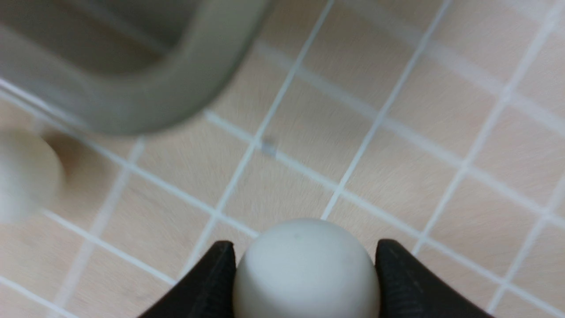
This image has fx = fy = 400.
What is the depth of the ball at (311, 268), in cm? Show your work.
Physical size ≈ 3.7 cm
Edge pixels: (237, 268), (374, 268)
Size in the image = 374 − 237 = 137 px
Depth = focal length × physical size / size in the image = 400 × 3.7 / 137 = 10.8 cm
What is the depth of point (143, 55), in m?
0.171
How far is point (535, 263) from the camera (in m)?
0.193
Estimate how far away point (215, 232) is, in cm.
18.9
